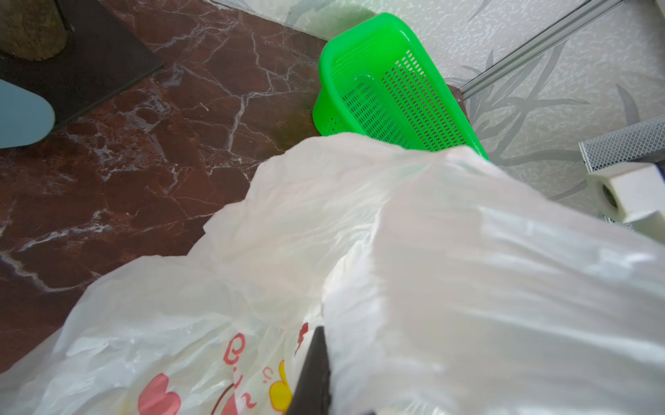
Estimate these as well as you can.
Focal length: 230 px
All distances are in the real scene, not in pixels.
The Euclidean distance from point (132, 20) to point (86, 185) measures 19.0 centimetres.
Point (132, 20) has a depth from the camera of 26.8 centimetres.
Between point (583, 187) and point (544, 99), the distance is 23.3 centimetres.
